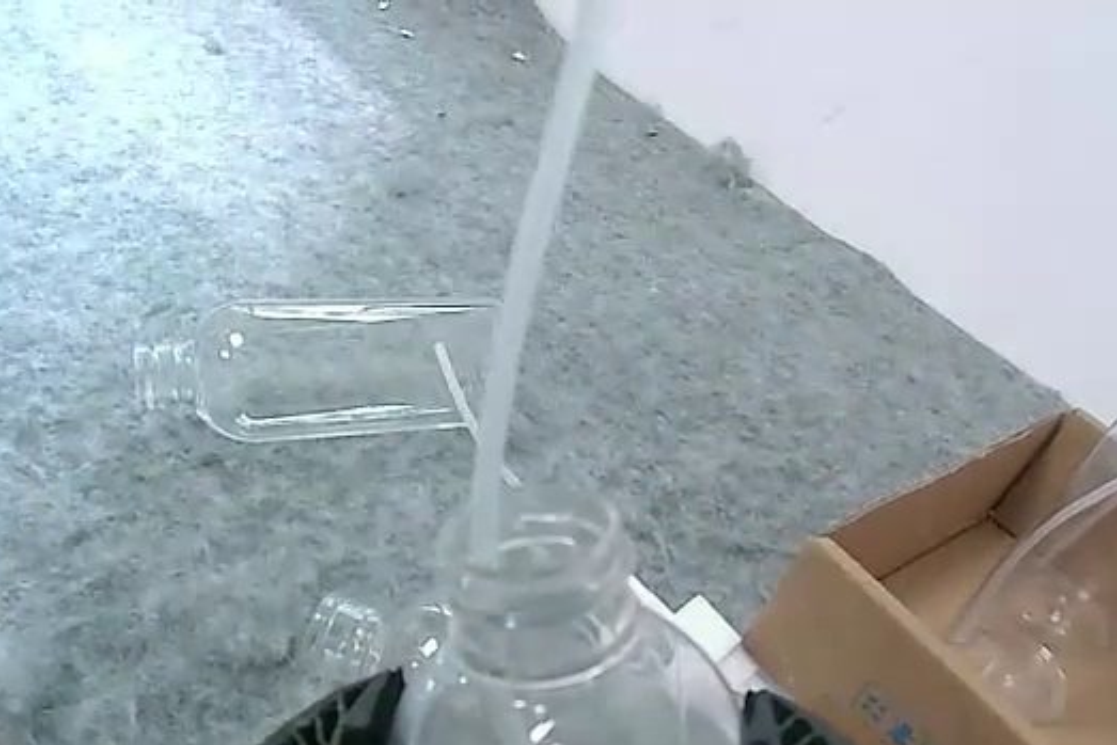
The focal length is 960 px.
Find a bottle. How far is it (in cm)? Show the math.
Pixel: (270, 372)
Edges: (135, 371), (481, 371)
Size in the image = 481 − 135 = 346 px
Physical size ≈ 11.5 cm
Depth = focal length × physical size / size in the image = 960 × 11.5 / 346 = 31.9 cm
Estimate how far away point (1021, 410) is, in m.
0.423
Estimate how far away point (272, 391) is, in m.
0.311
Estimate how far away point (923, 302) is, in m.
0.478
